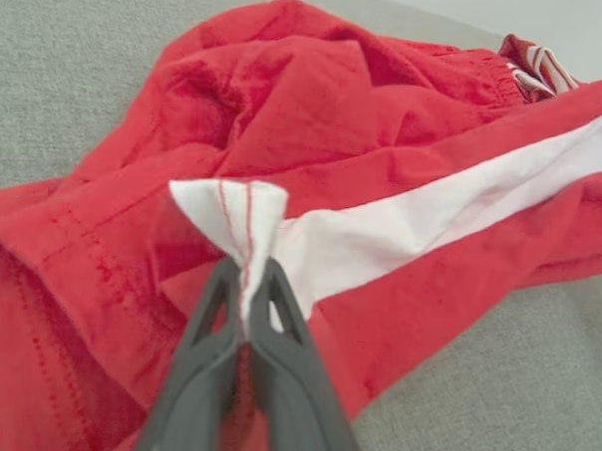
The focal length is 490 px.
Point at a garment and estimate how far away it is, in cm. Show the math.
Location: (471, 192)
Edges: (216, 17), (409, 370)
Size in the image = √((409 - 216)² + (370 - 17)²) = 402 px
True size ≈ 14.0 cm
Distance from the camera = focal length × true size / size in the image = 490 × 14.0 / 402 = 17.1 cm
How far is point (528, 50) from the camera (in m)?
0.37
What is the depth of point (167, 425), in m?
0.06
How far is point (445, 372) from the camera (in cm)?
17.7
